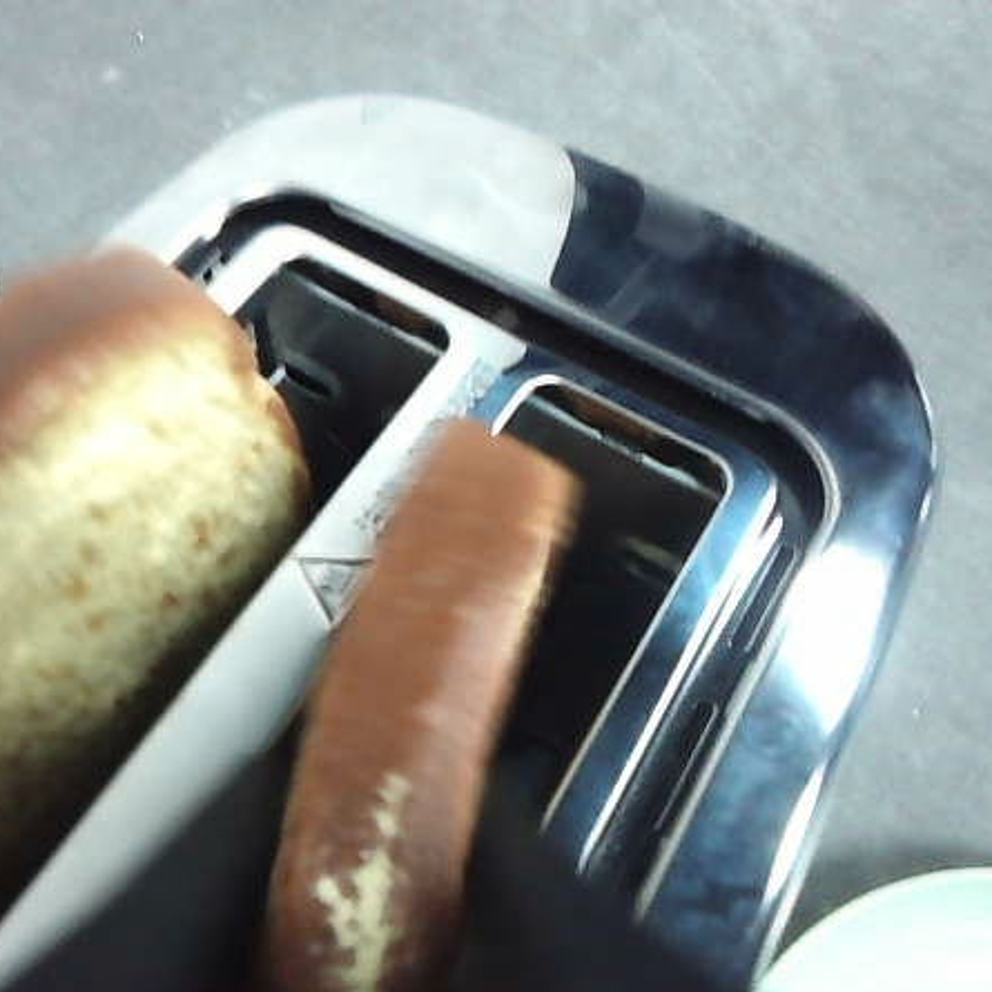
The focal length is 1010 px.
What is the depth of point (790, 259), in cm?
18.8
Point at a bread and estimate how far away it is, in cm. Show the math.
Pixel: (411, 761)
Edge pixels: (305, 727), (485, 779)
Apparent span = sqrt((485 - 305)^2 + (779 - 727)^2) = 187 px
True span: about 1.7 cm
Depth = focal length * true span / apparent span = 1010 * 1.7 / 187 = 9.2 cm
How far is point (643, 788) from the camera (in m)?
0.141
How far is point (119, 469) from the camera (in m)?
0.135
